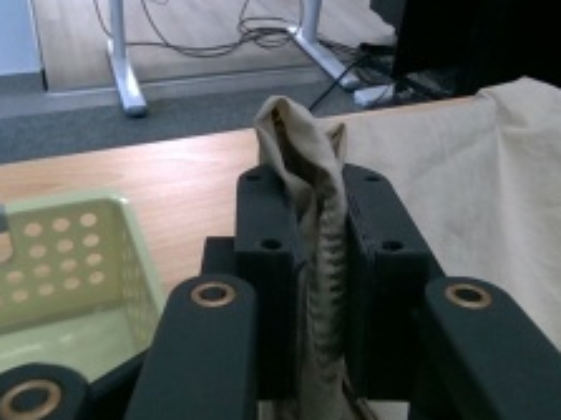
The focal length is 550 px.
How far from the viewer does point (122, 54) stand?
1841mm

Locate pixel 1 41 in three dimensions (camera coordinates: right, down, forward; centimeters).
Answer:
(-83.3, -50.2, 156.5)

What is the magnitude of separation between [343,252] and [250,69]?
1962mm

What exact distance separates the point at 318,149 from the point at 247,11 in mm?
2470

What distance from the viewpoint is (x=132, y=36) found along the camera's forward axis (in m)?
2.098

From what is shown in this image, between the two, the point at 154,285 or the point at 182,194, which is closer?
the point at 154,285

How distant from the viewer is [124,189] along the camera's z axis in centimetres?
43.7

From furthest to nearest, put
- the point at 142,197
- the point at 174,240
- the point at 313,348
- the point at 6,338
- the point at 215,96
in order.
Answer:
the point at 215,96, the point at 142,197, the point at 174,240, the point at 6,338, the point at 313,348

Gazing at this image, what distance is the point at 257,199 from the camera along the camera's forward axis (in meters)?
0.090

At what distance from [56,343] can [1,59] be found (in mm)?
1557

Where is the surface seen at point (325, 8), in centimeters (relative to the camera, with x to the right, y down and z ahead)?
(21.3, -95.2, 253.5)

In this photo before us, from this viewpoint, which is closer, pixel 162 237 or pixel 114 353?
pixel 114 353

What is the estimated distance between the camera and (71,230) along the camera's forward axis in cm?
30.8

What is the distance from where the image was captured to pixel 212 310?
0.221 feet

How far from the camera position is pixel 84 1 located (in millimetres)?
2300

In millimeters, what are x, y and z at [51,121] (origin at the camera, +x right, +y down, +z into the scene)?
(-690, -265, 1605)

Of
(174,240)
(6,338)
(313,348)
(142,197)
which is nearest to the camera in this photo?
(313,348)

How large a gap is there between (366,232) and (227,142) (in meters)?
0.431

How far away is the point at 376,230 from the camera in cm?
8.3

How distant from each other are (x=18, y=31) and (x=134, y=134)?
1.528 feet

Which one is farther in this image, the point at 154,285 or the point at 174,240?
the point at 174,240

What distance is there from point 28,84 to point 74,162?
1.408m

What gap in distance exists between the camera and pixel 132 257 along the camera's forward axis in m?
0.294
